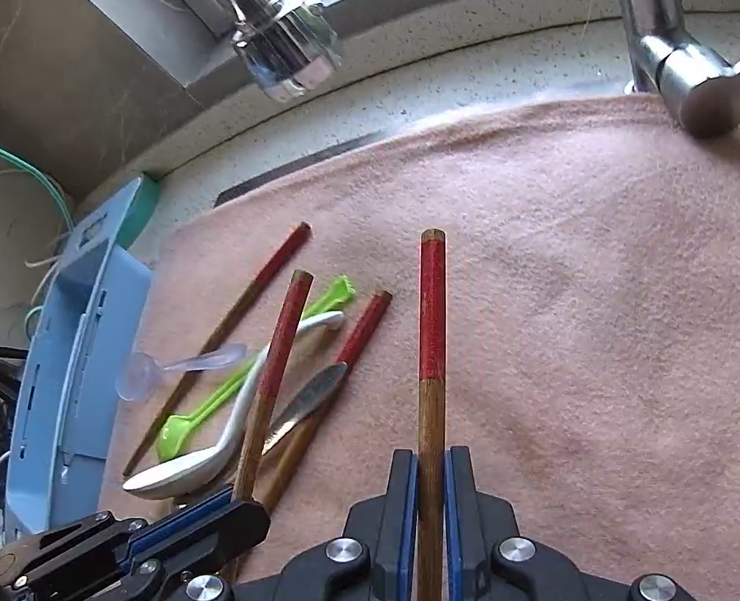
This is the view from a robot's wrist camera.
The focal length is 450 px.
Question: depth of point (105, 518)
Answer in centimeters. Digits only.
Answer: 15.0

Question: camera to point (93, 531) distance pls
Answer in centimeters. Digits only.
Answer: 14.2

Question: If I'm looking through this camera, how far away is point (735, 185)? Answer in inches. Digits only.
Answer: 5.8

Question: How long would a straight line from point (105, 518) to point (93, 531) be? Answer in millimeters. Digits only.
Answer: 9

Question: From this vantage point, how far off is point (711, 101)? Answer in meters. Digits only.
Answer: 0.149

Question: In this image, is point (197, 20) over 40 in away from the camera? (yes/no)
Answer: No

